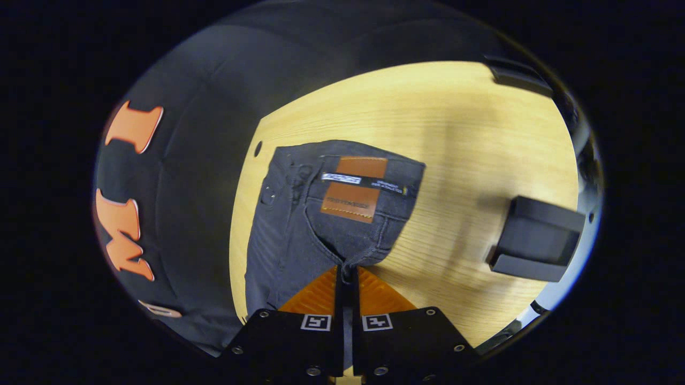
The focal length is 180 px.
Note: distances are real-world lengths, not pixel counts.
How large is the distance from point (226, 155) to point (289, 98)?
1.129ft

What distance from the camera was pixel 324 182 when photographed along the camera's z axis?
180 mm

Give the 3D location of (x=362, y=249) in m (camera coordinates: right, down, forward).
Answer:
(0.017, 0.052, 0.142)

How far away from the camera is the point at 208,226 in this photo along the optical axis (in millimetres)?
488

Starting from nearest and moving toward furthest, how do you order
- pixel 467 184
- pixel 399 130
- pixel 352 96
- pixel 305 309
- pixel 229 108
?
pixel 305 309, pixel 467 184, pixel 399 130, pixel 352 96, pixel 229 108

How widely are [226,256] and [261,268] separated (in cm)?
47.9

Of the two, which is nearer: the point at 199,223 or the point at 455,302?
the point at 455,302

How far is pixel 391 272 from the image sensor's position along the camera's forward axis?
5.19 inches

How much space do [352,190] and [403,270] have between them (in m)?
0.091

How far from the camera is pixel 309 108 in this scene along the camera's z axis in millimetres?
296

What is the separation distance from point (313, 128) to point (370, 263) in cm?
24.0

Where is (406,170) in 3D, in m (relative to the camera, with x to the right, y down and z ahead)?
(0.054, -0.026, 0.136)

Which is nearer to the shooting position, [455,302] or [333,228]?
[455,302]

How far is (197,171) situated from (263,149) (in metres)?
0.270

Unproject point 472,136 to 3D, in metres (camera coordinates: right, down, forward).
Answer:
(0.109, -0.058, 0.105)

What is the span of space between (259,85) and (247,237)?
1.912 ft

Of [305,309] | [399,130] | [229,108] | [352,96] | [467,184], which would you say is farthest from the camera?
[229,108]

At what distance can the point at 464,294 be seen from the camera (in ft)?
0.283

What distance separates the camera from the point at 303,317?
6.0 centimetres

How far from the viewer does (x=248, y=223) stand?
383mm

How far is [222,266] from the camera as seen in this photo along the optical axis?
0.555 m

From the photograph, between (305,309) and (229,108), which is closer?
(305,309)

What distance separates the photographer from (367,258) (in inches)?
5.43
